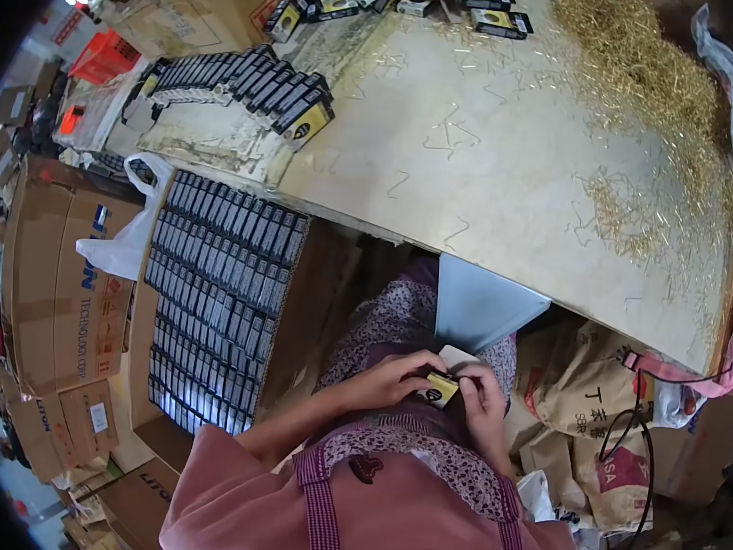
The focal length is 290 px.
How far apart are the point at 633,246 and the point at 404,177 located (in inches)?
12.87

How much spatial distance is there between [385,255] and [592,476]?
1057 millimetres

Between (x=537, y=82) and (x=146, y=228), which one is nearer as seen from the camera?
(x=537, y=82)

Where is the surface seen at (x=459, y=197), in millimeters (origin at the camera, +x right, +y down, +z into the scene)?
(105, -89, 311)

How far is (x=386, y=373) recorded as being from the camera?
347 millimetres

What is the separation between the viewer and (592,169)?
0.280 metres

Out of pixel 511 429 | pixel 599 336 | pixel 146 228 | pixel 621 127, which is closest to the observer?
pixel 621 127

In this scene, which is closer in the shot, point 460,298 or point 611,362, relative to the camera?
point 460,298

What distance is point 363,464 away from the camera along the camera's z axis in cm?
21.2

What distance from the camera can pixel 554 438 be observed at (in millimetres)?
765

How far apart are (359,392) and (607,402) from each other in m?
0.569

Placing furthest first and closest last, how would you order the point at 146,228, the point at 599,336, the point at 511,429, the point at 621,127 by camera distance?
1. the point at 511,429
2. the point at 599,336
3. the point at 146,228
4. the point at 621,127

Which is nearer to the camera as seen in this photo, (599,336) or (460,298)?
(460,298)

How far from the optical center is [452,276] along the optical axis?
0.330m

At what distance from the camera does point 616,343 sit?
441mm

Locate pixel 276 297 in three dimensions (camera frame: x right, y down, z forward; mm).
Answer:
(-125, 30, 388)

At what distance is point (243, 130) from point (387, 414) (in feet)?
1.458

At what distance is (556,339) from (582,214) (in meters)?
0.567

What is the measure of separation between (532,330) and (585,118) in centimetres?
76.2

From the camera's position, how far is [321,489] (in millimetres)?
175

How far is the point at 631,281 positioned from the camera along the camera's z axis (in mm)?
264

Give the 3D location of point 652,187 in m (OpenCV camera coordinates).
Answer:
(0.424, -0.138, 0.257)

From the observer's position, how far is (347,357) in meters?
0.467
